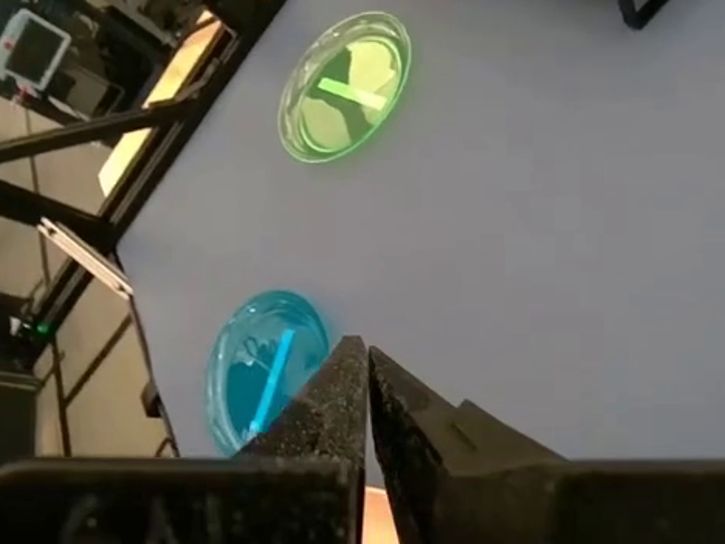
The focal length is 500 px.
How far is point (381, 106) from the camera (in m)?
0.449
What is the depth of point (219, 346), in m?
0.485
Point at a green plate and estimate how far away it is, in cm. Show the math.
Position in the image: (346, 84)
Endpoints: (294, 157), (394, 17)
Apparent size = √((394 − 294)² + (157 − 17)²) = 172 px
Real size ≈ 16.1 cm
Distance = focal length × real size ÷ apparent size = 500 × 16.1 ÷ 172 = 46.8 cm
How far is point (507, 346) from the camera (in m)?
0.317
